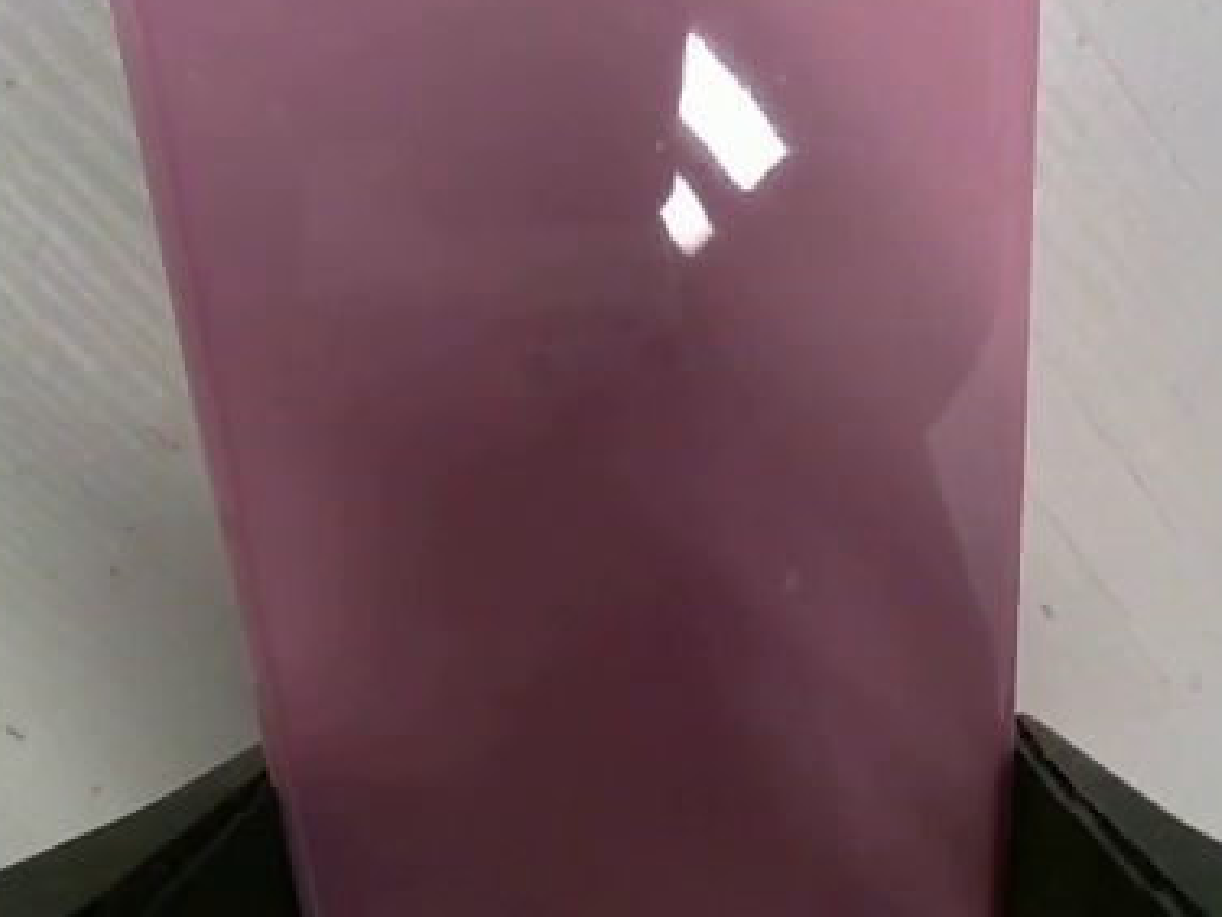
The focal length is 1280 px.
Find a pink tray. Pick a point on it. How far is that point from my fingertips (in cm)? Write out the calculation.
Where the fingertips would meet: pixel (681, 740), depth ~ 14.9 cm
Pink tray: pixel (586, 131), depth ~ 9.9 cm
Ahead = object depth - fingertip depth = 9.9 - 14.9 = -5.0 cm
Right of the fingertips ~ -0.5 cm
Down from the fingertips ~ -5.3 cm
Straight-line distance = sqrt(ahead**2 + right**2 + down**2) = sqrt((-5.0)**2 + (-0.5)**2 + (-5.3)**2) = 7.3 cm
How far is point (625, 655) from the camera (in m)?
0.115
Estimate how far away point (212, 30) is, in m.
0.092
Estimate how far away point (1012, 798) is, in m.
0.133
